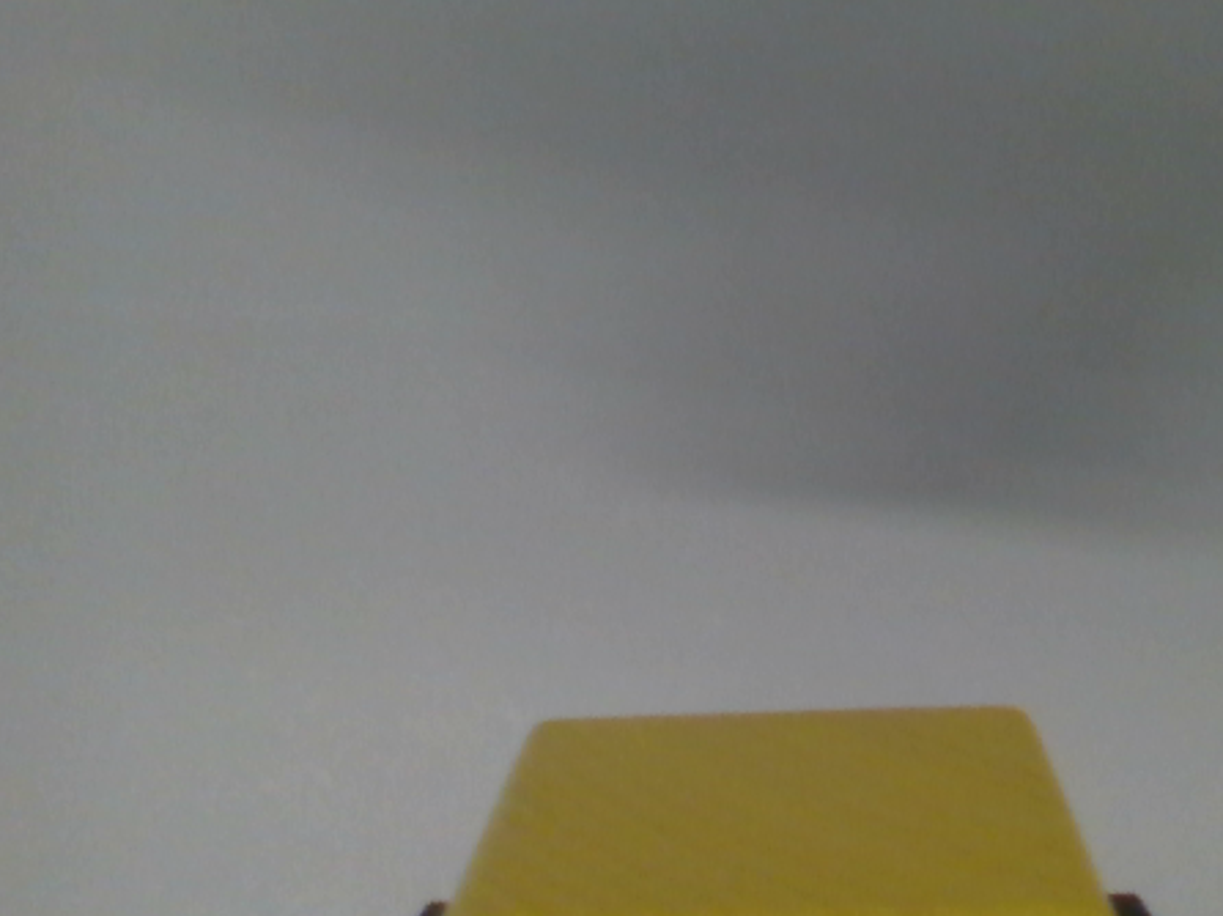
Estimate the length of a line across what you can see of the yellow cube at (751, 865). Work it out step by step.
Actual size ≈ 4.3 cm
Opposite edges: (470, 865), (1090, 865)
Size in the image = 1090 - 470 = 620 px
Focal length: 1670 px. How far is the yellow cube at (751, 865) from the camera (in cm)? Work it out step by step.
Depth = focal length * actual size / size in the image = 1670 * 4.3 / 620 = 11.6 cm
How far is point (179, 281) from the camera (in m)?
0.24
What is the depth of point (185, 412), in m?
0.24
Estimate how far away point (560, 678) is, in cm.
24.4
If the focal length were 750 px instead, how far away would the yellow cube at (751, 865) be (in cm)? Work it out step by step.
Depth = focal length * actual size / size in the image = 750 * 4.3 / 620 = 5.2 cm
